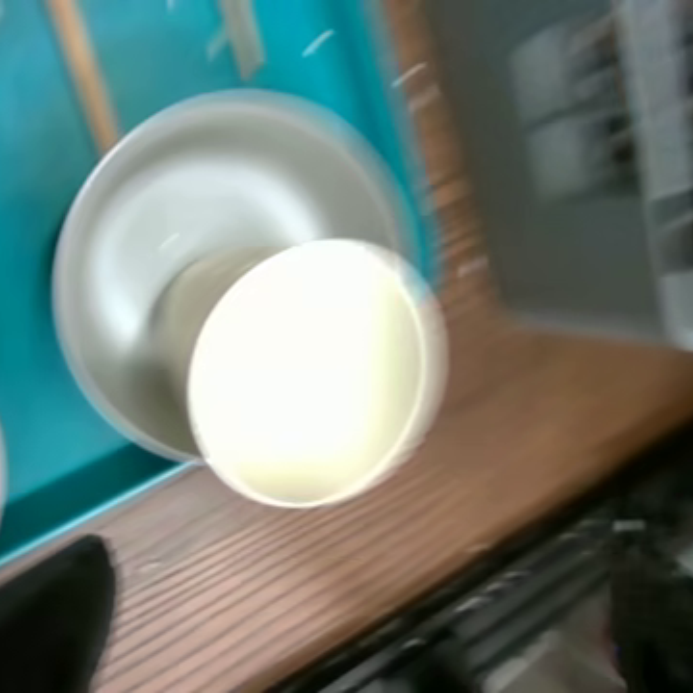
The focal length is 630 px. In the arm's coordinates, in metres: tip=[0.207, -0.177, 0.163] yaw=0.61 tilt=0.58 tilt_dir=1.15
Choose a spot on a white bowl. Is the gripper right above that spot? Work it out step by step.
White bowl: at (135, 231)
Spot straight below the gripper: (213, 428)
Offset right in the picture ≈ -0.005 m
Offset up in the picture ≈ 0.051 m
Picture right, in the arm's axes = (cos(yaw), sin(yaw)) = (cos(0.61), sin(0.61)) = (0.820, 0.573)
Picture up, in the arm's axes = (-sin(yaw), cos(yaw)) = (-0.573, 0.820)
Move = offset right * picture right + offset up * picture up = -0.005 * (0.820, 0.573) + 0.051 * (-0.573, 0.820) = (-0.033, 0.039) m
Target = tip + move = (0.207, -0.177) + (-0.033, 0.039) = (0.174, -0.138) m
Distance to move = sqrt((-0.033)^2 + 0.039^2) = 0.051 m
Lined up (within 0.02 m)? 0.051 >= 0.02, so no
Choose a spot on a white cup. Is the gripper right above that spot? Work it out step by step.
White cup: at (316, 366)
Spot straight below the gripper: (213, 428)
Offset right in the picture ≈ 0.031 m
Offset up in the picture ≈ 0.014 m
Picture right, in the arm's axes = (cos(yaw), sin(yaw)) = (cos(0.61), sin(0.61)) = (0.820, 0.573)
Picture up, in the arm's axes = (-sin(yaw), cos(yaw)) = (-0.573, 0.820)
Move = offset right * picture right + offset up * picture up = 0.031 * (0.820, 0.573) + 0.014 * (-0.573, 0.820) = (0.017, 0.029) m
Target = tip + move = (0.207, -0.177) + (0.017, 0.029) = (0.224, -0.148) m
Distance to move = sqrt(0.017^2 + 0.029^2) = 0.034 m
Lined up (within 0.02 m)? 0.034 >= 0.02, so no
